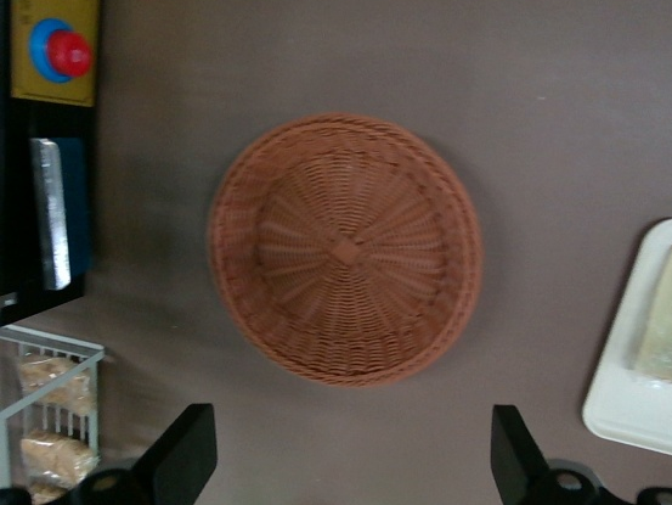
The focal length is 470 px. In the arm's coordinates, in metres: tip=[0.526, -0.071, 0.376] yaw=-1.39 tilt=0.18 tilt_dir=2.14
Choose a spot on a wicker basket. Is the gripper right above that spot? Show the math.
Wicker basket: at (346, 254)
Spot straight below the gripper: (432, 232)
Offset right in the image ≈ -0.098 m
Offset up in the image ≈ -0.029 m
Image right, in the arm's axes = (cos(yaw), sin(yaw)) = (cos(-1.39), sin(-1.39)) = (0.180, -0.984)
Image up, in the arm's axes = (-sin(yaw), cos(yaw)) = (0.984, 0.180)
Move = offset right × image right + offset up × image up = -0.098 × (0.180, -0.984) + (-0.029) × (0.984, 0.180) = (-0.046, 0.091) m
Target = tip + move = (0.526, -0.071) + (-0.046, 0.091) = (0.480, 0.020) m
Distance to move = √((-0.046)² + 0.091²) = 0.102 m
Lined up (within 0.02 m)? 0.102 ≥ 0.02, so no
